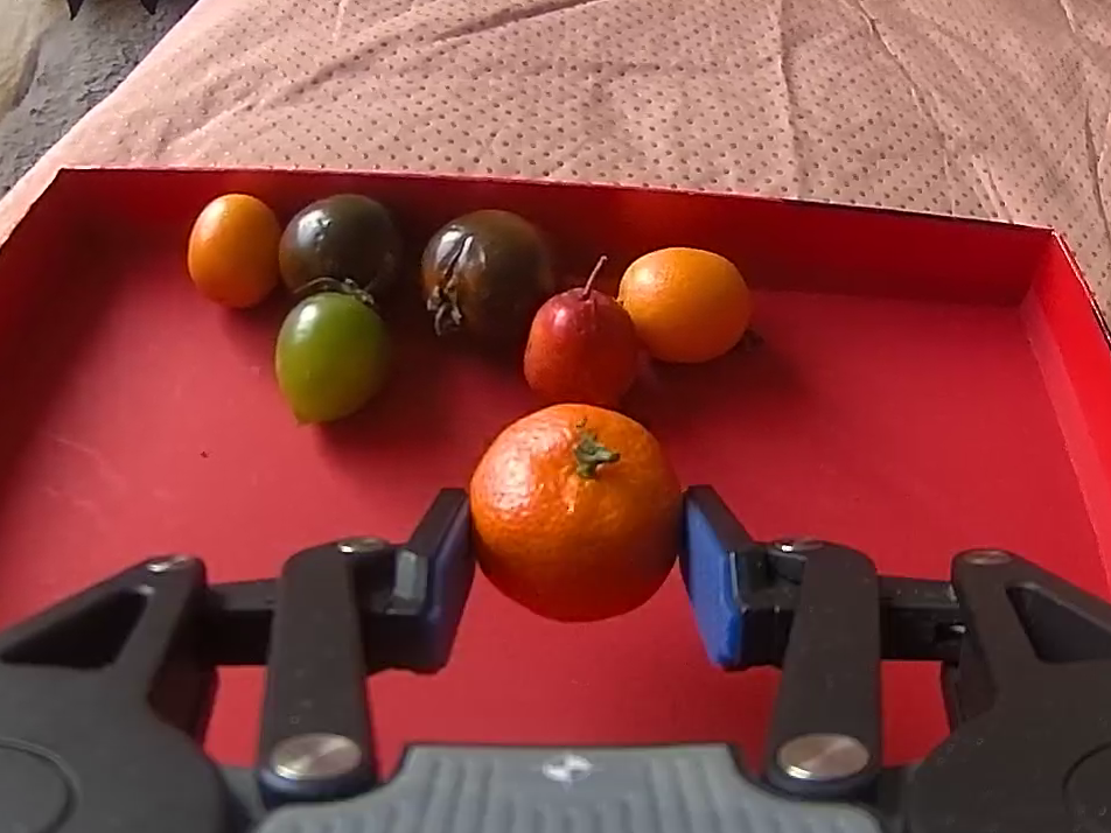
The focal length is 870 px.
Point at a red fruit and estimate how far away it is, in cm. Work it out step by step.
Location: (580, 344)
Edge pixels: (525, 371), (631, 321)
Apparent size = √((631 − 525)² + (371 − 321)²) = 117 px
Physical size ≈ 3.0 cm
Distance = focal length × physical size / apparent size = 870 × 3.0 / 117 = 22.3 cm
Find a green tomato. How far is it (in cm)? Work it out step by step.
Location: (334, 344)
Edge pixels: (332, 292), (332, 420)
Apparent size = 420 − 292 = 128 px
Physical size ≈ 3.3 cm
Distance = focal length × physical size / apparent size = 870 × 3.3 / 128 = 22.4 cm
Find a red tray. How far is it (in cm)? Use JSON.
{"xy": [930, 397], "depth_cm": 24.0}
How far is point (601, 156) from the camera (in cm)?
31.2
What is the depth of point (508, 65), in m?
0.35
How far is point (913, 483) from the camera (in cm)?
21.9
